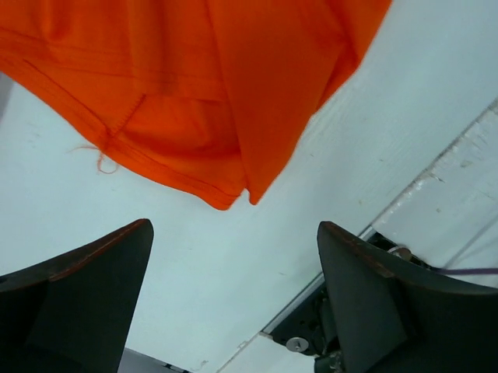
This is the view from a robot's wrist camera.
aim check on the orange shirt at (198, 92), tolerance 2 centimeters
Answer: No
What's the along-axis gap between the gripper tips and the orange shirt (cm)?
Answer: 14.1 centimeters
